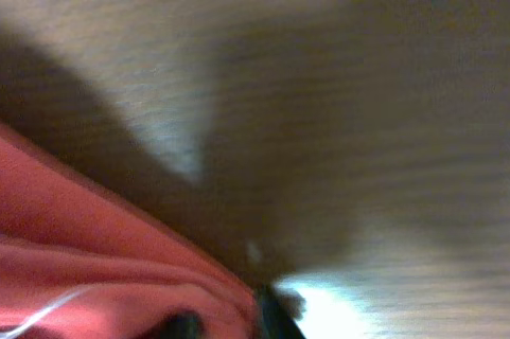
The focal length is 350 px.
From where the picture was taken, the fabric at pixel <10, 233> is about 10 cm away.
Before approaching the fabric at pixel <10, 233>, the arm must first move 6 cm to the left and 2 cm up.
